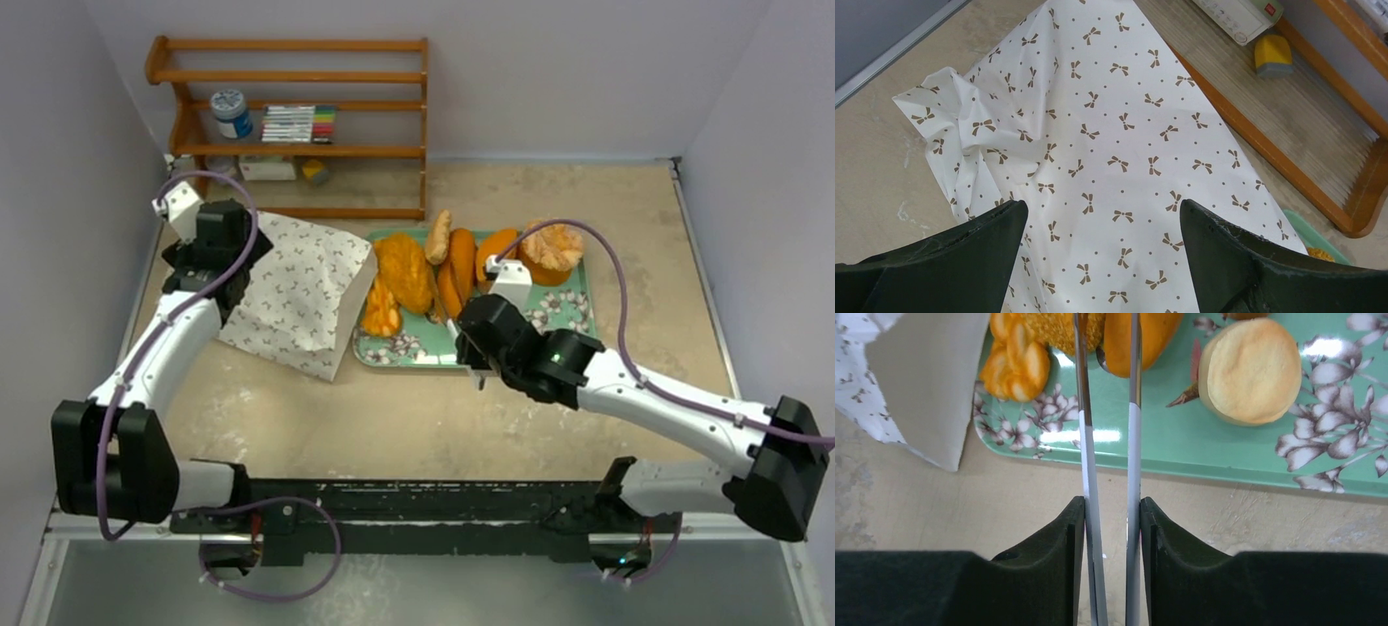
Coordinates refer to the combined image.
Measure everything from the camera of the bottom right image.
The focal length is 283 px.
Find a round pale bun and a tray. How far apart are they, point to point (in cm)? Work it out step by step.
Round pale bun: at (1250, 368), depth: about 20.6 cm
Tray: at (1226, 450), depth: about 26.1 cm
Difference in the image plane: about 5.6 cm
Depth difference = 26.1 - 20.6 = 5.5 cm
Straight-line distance = sqrt(difference in the image plane^2 + depth difference^2) = sqrt(5.6^2 + 5.5^2) = 7.8 cm
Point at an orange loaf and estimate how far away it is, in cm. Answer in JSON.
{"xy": [1148, 339], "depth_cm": 21.9}
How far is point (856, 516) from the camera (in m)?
0.39
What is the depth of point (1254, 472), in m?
0.26
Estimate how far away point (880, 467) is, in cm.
37.1
